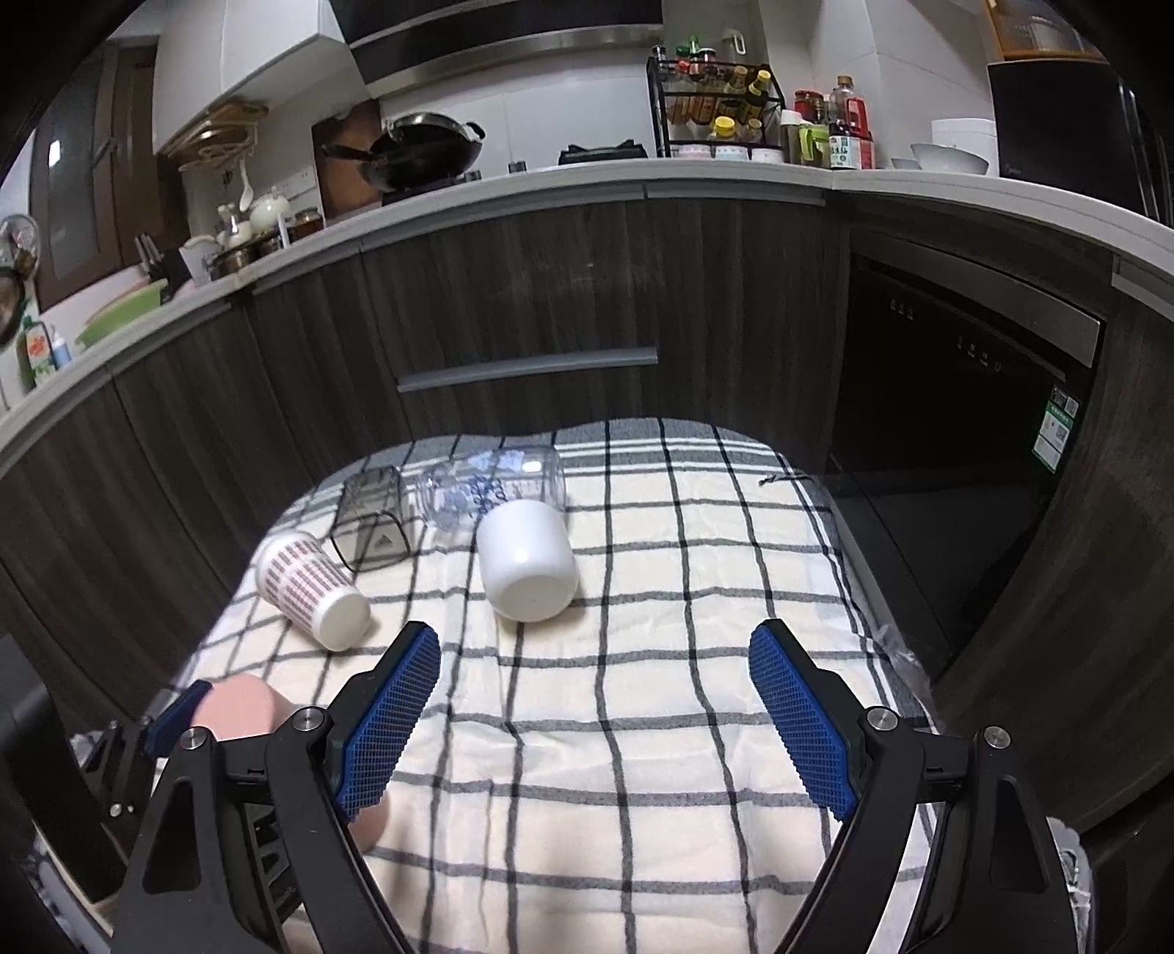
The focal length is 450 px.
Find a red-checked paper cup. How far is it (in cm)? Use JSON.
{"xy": [299, 577], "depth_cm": 28.5}
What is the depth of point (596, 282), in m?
0.806
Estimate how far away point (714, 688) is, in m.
0.253
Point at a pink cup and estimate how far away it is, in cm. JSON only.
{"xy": [242, 707], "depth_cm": 14.4}
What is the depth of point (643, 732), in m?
0.237
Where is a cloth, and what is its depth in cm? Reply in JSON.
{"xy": [596, 783], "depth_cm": 21.3}
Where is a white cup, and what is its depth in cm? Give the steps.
Location: (523, 544)
Edge pixels: (515, 500), (538, 620)
Size in the image = √((538 - 515)² + (620 - 500)²) = 122 px
Physical size ≈ 8.5 cm
Distance from the camera = focal length × physical size / size in the image = 450 × 8.5 / 122 = 31.4 cm
